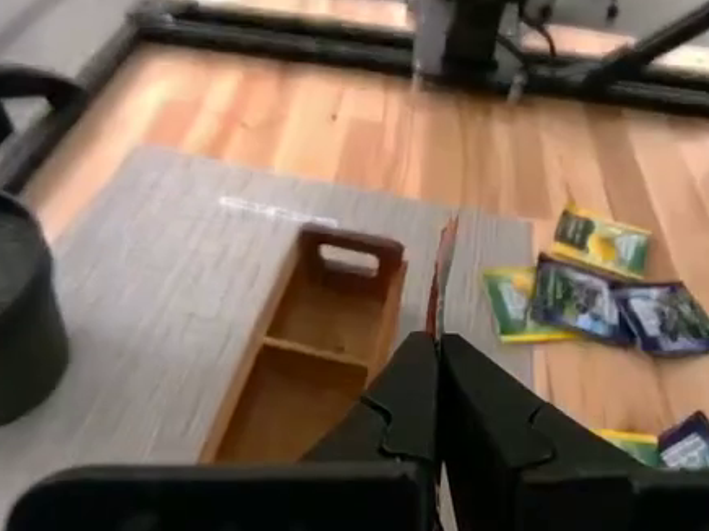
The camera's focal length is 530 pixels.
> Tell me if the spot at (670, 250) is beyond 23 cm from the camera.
Yep
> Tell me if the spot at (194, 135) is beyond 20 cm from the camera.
Yep
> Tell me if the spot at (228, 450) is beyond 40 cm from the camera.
Nope
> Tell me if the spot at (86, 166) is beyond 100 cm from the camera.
Nope
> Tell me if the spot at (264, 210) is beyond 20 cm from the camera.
Yep
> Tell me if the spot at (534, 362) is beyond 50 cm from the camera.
Nope
